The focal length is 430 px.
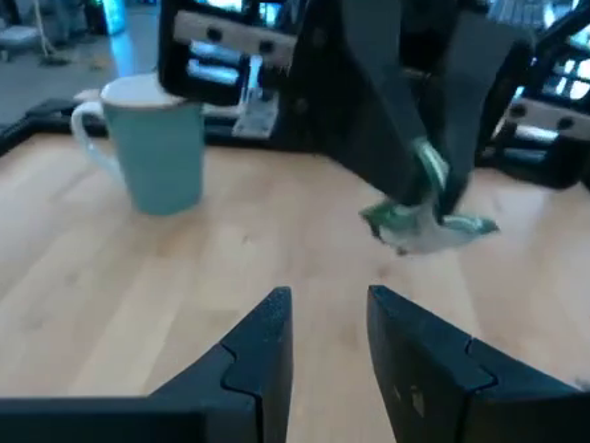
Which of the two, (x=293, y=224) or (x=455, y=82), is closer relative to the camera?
(x=455, y=82)

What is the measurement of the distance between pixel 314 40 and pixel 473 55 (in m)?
0.05

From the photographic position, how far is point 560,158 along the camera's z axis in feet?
0.61

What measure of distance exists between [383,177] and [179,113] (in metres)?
0.31

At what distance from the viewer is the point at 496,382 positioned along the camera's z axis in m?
0.06

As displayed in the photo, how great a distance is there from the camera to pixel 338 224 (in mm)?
439

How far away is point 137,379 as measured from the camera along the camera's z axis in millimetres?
282

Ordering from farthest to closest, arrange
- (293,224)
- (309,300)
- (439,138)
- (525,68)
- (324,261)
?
(293,224)
(324,261)
(309,300)
(525,68)
(439,138)

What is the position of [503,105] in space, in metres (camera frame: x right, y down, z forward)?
(0.077, -0.043, 0.159)

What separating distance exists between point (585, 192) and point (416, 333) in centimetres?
54.0

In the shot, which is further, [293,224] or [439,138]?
[293,224]

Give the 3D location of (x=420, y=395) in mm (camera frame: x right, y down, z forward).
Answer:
(22, 30, 73)

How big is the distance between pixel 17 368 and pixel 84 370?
4.6cm

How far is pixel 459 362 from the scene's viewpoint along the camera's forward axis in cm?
6.6

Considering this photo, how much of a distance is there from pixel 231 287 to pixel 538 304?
25.4 centimetres

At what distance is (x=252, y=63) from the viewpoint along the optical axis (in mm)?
175

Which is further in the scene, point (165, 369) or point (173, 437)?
point (165, 369)

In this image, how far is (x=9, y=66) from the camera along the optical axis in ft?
12.23

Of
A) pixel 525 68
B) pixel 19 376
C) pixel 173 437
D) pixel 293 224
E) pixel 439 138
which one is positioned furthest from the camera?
pixel 293 224

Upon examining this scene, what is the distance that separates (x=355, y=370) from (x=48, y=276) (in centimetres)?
26.6

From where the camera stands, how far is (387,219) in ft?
0.39

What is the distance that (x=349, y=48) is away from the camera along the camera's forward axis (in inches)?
5.11

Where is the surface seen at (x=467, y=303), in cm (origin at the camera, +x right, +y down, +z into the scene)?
(14.1, 6.7, 35.3)
